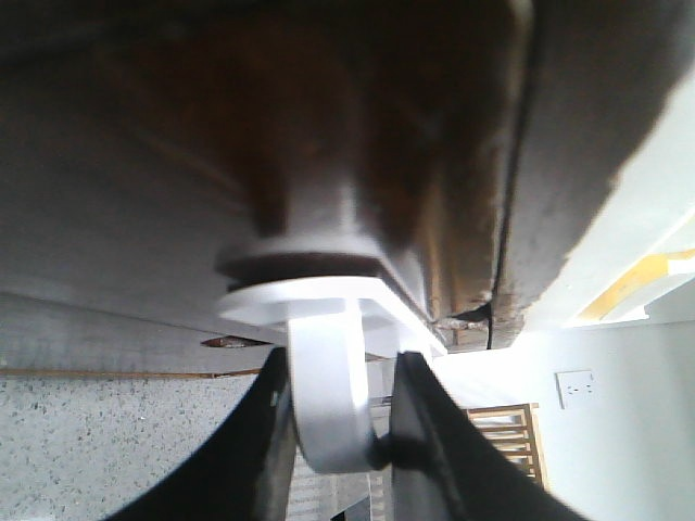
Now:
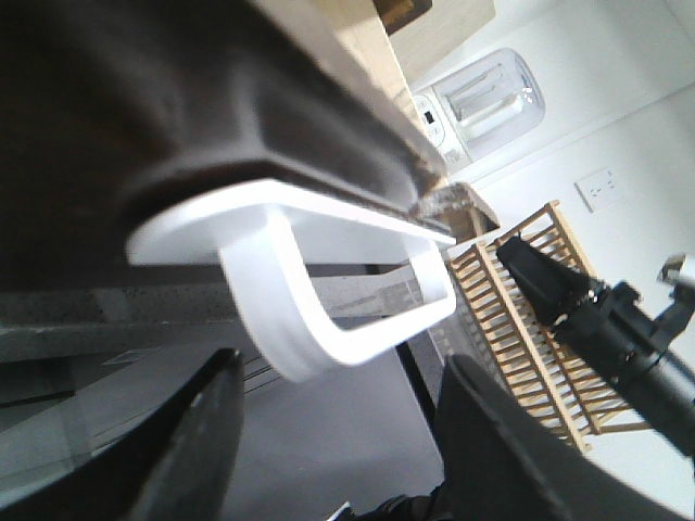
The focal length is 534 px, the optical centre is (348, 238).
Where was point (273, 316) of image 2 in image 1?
moved
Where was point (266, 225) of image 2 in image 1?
moved
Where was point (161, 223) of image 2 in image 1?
moved
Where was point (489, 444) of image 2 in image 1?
on the gripper
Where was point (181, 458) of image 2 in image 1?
on the gripper
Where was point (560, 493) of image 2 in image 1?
on the gripper
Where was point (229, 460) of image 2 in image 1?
on the gripper
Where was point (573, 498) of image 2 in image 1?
on the gripper
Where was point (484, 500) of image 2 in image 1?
on the gripper
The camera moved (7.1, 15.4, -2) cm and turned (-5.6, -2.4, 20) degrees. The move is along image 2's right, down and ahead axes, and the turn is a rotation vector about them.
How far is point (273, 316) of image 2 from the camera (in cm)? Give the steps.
In image 1: it moved, so can't triangulate
Depth by eye ≈ 10.2 cm
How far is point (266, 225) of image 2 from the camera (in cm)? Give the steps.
In image 1: it moved, so can't triangulate
Depth by eye ≈ 10.1 cm
